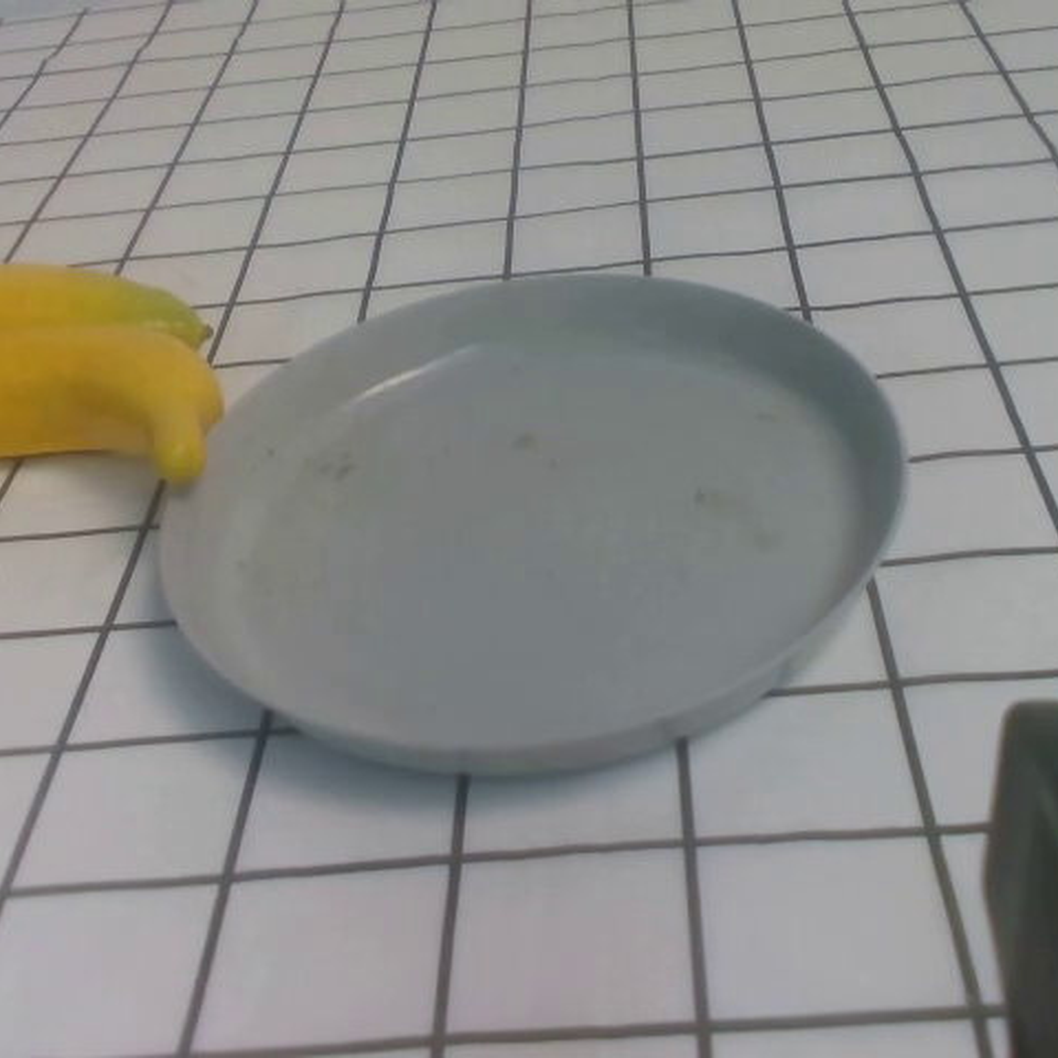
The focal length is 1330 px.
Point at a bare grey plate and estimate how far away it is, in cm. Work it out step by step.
Location: (530, 508)
Opposite edges: (161, 579), (905, 473)
Span in pixels = √((905 − 161)² + (579 − 473)²) = 752 px
Real span ≈ 18.6 cm
Distance from the camera = focal length × real span ÷ span in pixels = 1330 × 18.6 ÷ 752 = 32.9 cm
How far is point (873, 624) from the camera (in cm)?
31.6
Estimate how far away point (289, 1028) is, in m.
0.26
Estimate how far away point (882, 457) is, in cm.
34.4
